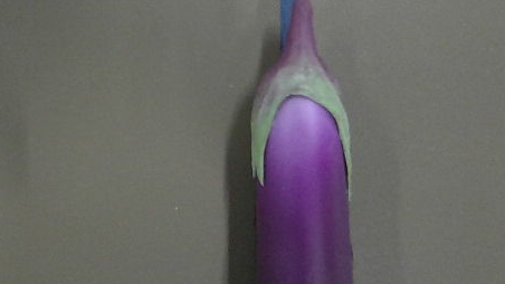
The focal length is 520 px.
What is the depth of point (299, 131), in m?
0.20
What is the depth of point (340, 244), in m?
0.20
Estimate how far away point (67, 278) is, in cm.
22.3
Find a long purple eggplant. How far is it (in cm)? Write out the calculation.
Position in the image: (298, 124)
Opposite edges: (253, 167), (349, 166)
Span in pixels = sqrt((349 - 253)**2 + (167 - 166)**2) = 96 px
Actual span ~ 3.8 cm
Depth = focal length * actual span / span in pixels = 520 * 3.8 / 96 = 20.6 cm
